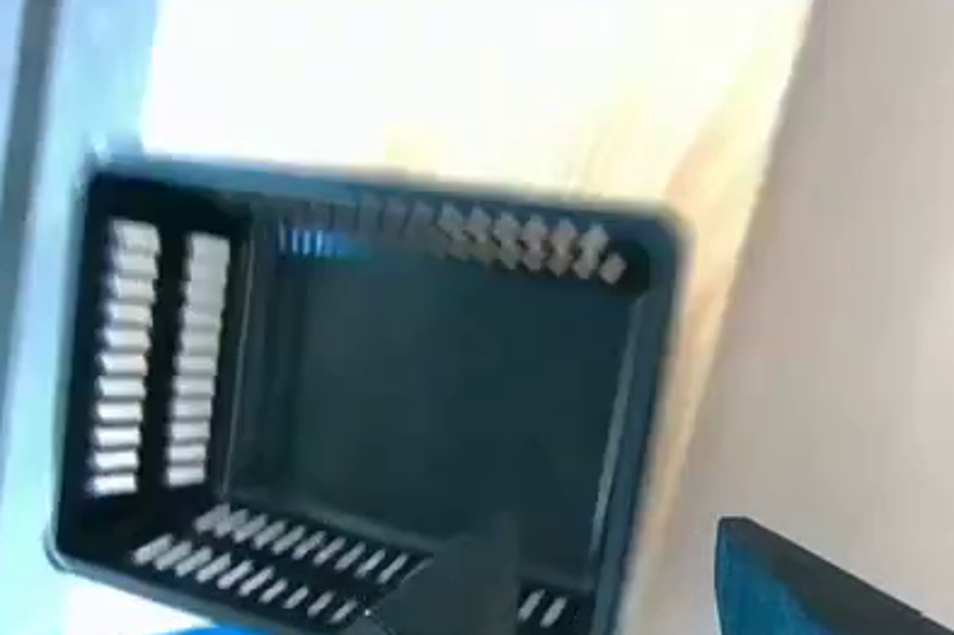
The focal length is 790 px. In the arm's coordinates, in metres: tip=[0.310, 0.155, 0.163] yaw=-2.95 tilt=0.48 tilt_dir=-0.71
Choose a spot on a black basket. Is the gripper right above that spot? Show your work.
Black basket: at (371, 347)
Spot straight below the gripper: (729, 479)
Gap right in the image ≈ -0.121 m
Gap up in the image ≈ 0.047 m
Image right, in the arm's axes = (cos(yaw), sin(yaw)) = (cos(-2.95), sin(-2.95)) = (-0.982, -0.190)
Image up, in the arm's axes = (-sin(yaw), cos(yaw)) = (0.190, -0.982)
Move = gap right × image right + gap up × image up = -0.121 × (-0.982, -0.190) + 0.047 × (0.190, -0.982) = (0.128, -0.023) m
Goal = tip + move = (0.310, 0.155) + (0.128, -0.023) = (0.438, 0.132) m
Distance to move = √(0.128² + (-0.023)²) = 0.130 m
Lined up (within 0.02 m)? 0.130 ≥ 0.02, so no
